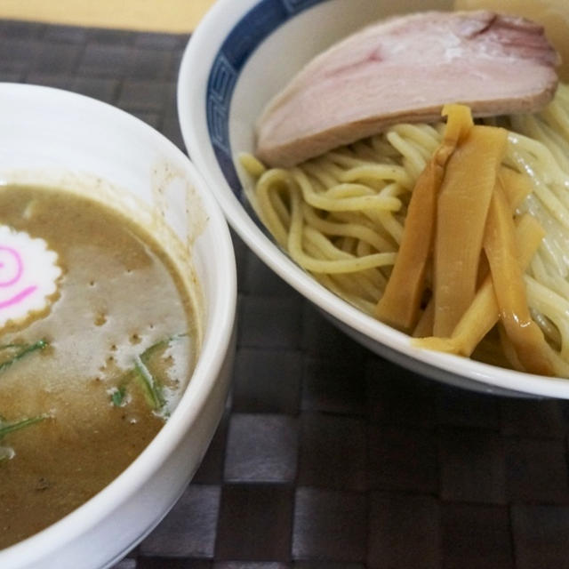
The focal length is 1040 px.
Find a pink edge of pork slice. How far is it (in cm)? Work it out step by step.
Location: (408, 80)
Edge pixels: (259, 120), (547, 43)
Apparent span = √((547 − 259)² + (120 − 43)²) = 298 px
Physical span ≈ 9.5 cm
Depth = focal length × physical span / apparent span = 1040 × 9.5 / 298 = 33.2 cm
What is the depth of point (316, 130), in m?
0.33
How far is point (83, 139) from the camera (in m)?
0.30
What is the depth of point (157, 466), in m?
0.22
